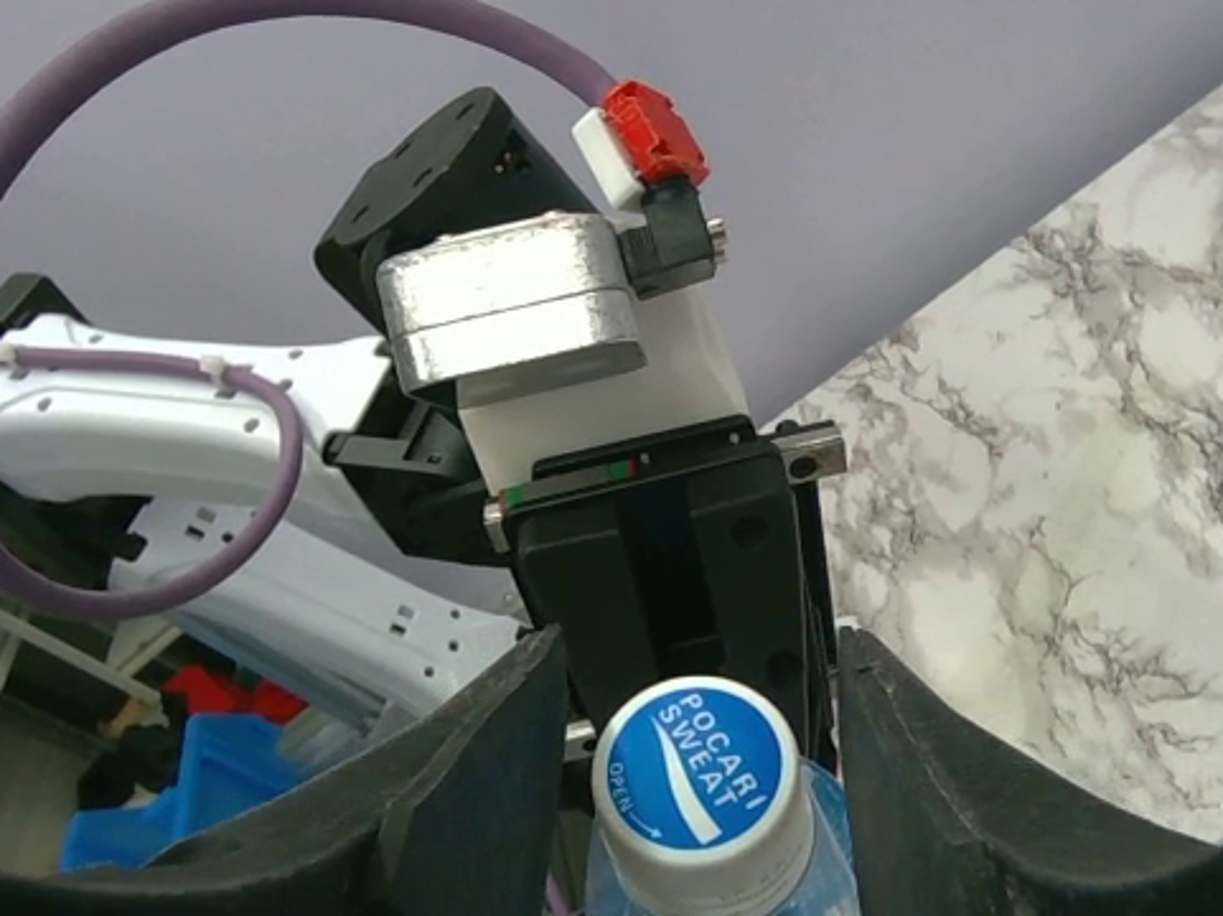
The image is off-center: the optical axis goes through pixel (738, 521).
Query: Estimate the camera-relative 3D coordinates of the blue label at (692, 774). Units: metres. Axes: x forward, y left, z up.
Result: (0.139, 0.006, -0.035)
